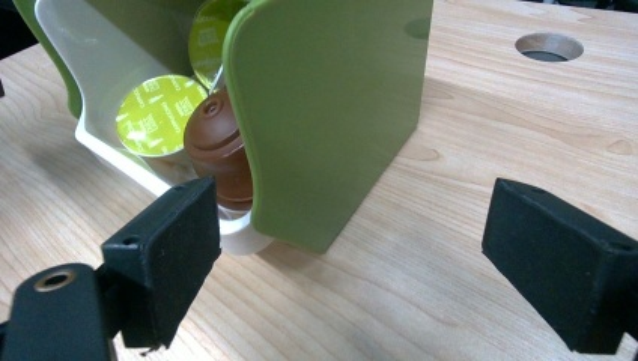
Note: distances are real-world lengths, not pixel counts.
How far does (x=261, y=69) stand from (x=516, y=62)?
26.1 centimetres

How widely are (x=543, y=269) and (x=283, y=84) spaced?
0.273 feet

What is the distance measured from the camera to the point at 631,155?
0.191 m

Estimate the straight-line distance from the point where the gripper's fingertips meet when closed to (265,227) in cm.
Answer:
3.1

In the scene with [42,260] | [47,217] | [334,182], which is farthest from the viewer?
[47,217]

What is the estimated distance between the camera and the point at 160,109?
0.183 m

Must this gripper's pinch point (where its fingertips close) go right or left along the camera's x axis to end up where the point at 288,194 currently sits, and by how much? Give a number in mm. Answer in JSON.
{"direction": "left", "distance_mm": 20}

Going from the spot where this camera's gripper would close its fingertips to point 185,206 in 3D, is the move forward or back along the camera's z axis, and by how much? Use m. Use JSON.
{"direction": "back", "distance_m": 0.040}

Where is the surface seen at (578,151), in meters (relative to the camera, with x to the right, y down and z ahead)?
(0.159, -0.018, 0.199)

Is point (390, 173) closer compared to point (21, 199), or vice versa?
point (390, 173)

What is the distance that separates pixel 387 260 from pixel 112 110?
17.4 centimetres

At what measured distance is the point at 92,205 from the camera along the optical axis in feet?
0.727

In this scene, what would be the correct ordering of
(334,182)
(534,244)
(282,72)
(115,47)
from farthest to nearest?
(115,47)
(334,182)
(282,72)
(534,244)

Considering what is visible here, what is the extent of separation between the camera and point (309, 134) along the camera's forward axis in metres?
0.121

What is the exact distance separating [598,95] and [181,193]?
11.10 inches

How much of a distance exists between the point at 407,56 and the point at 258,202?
0.369ft

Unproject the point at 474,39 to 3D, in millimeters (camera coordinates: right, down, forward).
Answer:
(144, -129, 299)

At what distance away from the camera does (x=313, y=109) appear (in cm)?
11.7

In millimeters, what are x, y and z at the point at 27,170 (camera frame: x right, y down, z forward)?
(-229, -7, 256)

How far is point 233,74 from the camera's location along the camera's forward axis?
0.084 m

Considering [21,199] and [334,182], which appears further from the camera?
[21,199]

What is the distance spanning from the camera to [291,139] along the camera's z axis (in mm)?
113

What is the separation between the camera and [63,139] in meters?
0.278

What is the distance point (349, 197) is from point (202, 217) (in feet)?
0.345

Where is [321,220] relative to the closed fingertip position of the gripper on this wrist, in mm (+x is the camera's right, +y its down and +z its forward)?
(-7, 13, 44)

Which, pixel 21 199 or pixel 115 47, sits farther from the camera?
pixel 21 199

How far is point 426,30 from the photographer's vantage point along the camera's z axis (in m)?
0.176
